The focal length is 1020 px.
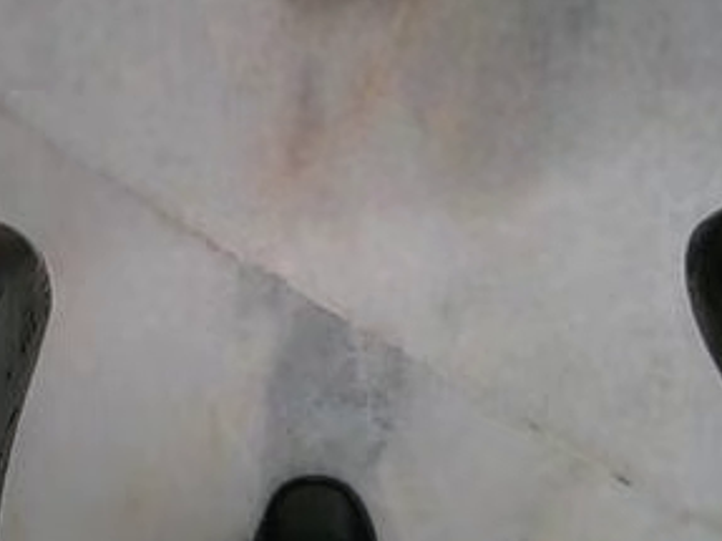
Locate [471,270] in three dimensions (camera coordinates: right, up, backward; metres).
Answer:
(0.067, 0.001, -0.651)

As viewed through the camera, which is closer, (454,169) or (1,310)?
(1,310)

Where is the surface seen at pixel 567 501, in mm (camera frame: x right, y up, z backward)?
(120, -137, -643)

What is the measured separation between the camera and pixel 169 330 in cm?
64.4

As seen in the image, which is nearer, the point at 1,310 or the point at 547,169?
the point at 1,310

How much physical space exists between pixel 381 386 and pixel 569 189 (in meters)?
0.169

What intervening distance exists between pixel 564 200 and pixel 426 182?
85 mm

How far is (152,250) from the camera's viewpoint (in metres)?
0.647

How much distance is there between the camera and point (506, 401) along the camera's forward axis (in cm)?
64.6

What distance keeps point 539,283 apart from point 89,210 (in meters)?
0.289

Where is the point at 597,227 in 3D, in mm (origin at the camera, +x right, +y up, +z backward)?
(143, 28, -655)

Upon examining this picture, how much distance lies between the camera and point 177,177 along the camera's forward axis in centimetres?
65.1

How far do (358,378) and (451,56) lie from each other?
213 millimetres

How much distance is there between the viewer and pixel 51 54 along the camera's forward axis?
25.79 inches

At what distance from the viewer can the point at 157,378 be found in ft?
2.105

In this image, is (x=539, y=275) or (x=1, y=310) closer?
(x=1, y=310)

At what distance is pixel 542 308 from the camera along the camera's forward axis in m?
0.650

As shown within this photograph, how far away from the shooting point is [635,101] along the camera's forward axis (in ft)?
2.171

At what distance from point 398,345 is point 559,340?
0.318ft

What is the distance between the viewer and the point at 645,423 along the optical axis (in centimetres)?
64.7

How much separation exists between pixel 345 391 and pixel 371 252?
0.088m
